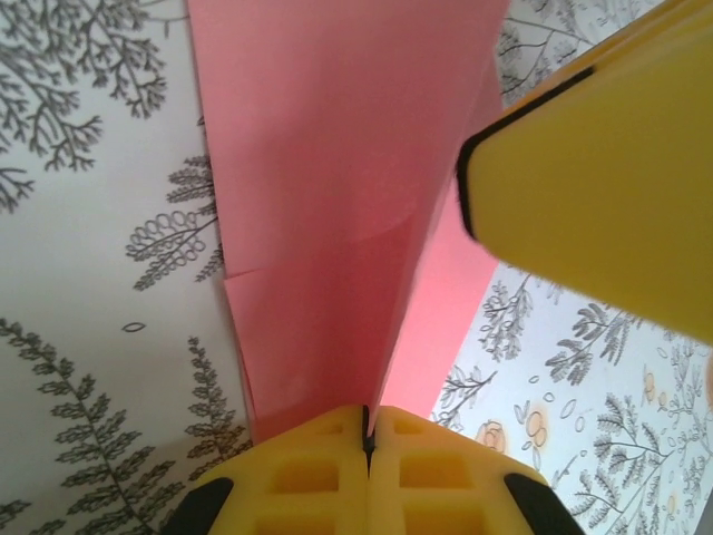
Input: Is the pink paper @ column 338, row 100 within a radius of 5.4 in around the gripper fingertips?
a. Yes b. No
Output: a.
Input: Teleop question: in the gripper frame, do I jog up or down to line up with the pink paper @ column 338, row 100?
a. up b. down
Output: a.
